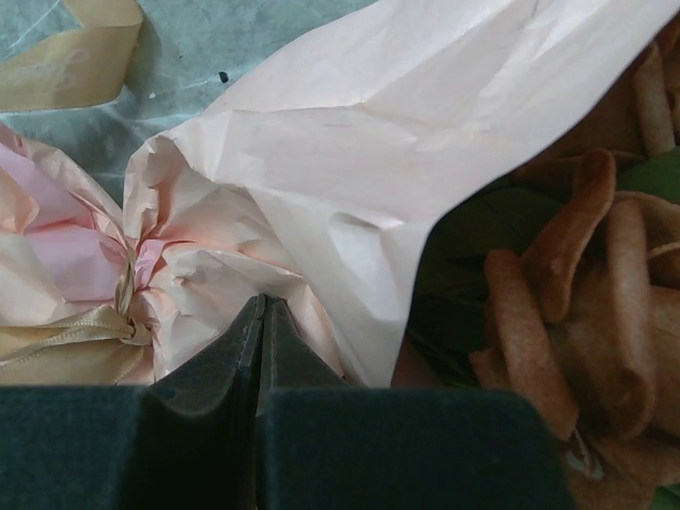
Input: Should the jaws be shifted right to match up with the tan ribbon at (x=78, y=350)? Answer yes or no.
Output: no
